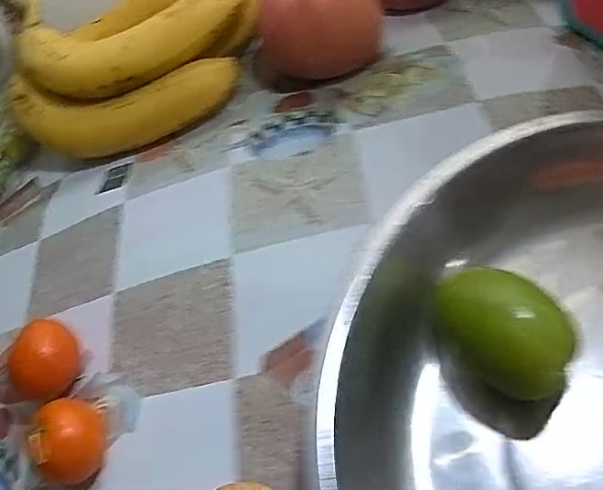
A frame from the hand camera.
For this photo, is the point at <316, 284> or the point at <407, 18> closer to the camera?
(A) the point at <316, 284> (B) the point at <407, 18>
(A) the point at <316, 284>
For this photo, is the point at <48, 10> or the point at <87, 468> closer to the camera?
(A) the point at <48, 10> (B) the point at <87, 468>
(B) the point at <87, 468>
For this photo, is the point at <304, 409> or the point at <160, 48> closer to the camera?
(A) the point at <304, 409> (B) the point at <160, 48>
(A) the point at <304, 409>
